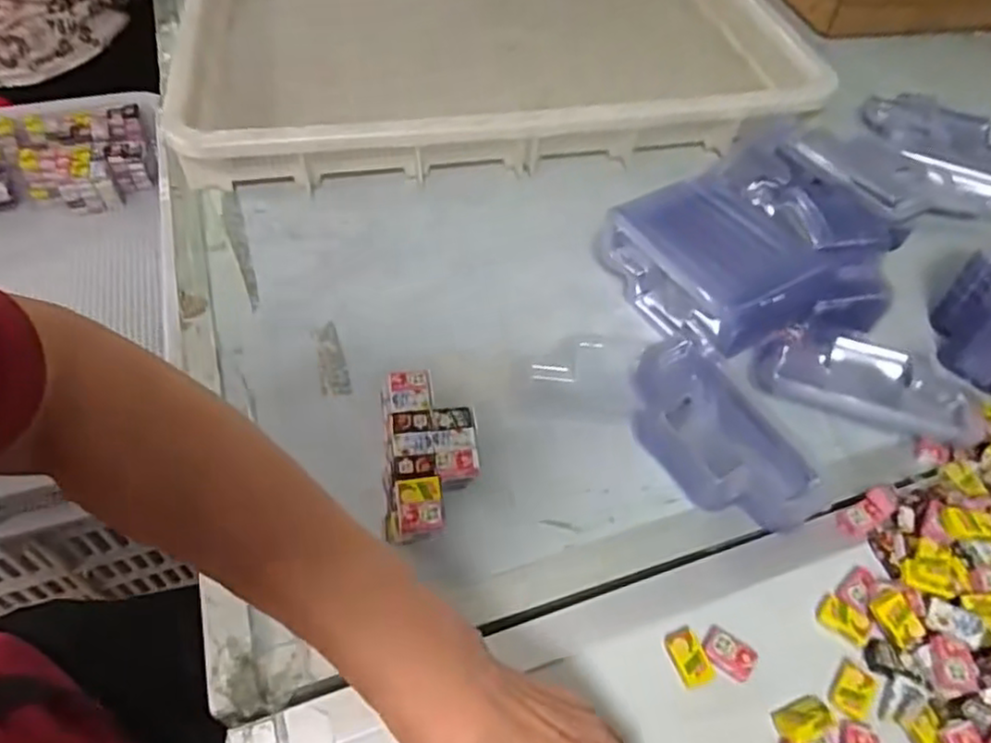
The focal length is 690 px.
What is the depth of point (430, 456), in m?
0.418
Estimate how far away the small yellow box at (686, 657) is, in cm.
36.9
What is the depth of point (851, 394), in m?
0.475
